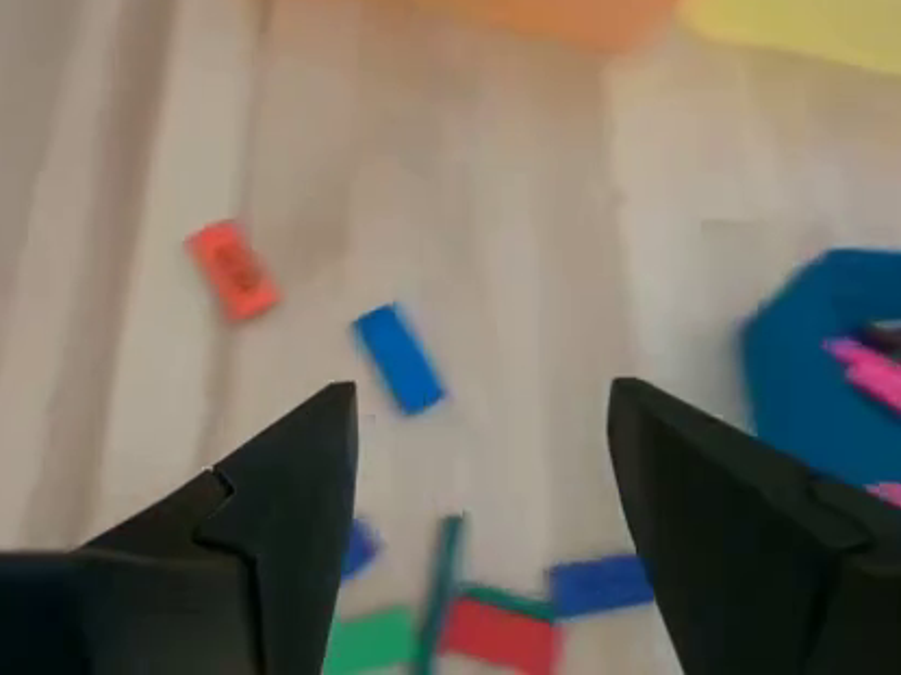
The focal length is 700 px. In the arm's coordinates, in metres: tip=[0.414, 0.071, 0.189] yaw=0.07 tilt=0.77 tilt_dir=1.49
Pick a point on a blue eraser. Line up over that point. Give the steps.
Blue eraser: at (400, 359)
Going straight down, the gripper lands at: (367, 517)
Offset right in the image ≈ 0.013 m
Offset up in the image ≈ 0.065 m
Image right, in the arm's axes = (cos(yaw), sin(yaw)) = (cos(0.07), sin(0.07)) = (0.998, 0.070)
Image up, in the arm's axes = (-sin(yaw), cos(yaw)) = (-0.070, 0.998)
Move = offset right * image right + offset up * image up = 0.013 * (0.998, 0.070) + 0.065 * (-0.070, 0.998) = (0.008, 0.066) m
Goal = tip + move = (0.414, 0.071) + (0.008, 0.066) = (0.422, 0.137) m
Length of the move = sqrt(0.008^2 + 0.066^2) = 0.066 m
Lined up to begin with (within 0.02 m)? 0.066 >= 0.02, so no
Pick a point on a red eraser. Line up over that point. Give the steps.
Red eraser: at (231, 268)
Going straight down, the gripper lands at: (367, 517)
Offset right in the image ≈ -0.064 m
Offset up in the image ≈ 0.103 m
Image right, in the arm's axes = (cos(yaw), sin(yaw)) = (cos(0.07), sin(0.07)) = (0.998, 0.070)
Image up, in the arm's axes = (-sin(yaw), cos(yaw)) = (-0.070, 0.998)
Move = offset right * image right + offset up * image up = -0.064 * (0.998, 0.070) + 0.103 * (-0.070, 0.998) = (-0.071, 0.098) m
Goal = tip + move = (0.414, 0.071) + (-0.071, 0.098) = (0.343, 0.169) m
Length of the move = sqrt((-0.071)^2 + 0.098^2) = 0.121 m
Lined up to begin with (within 0.02 m)? 0.121 >= 0.02, so no
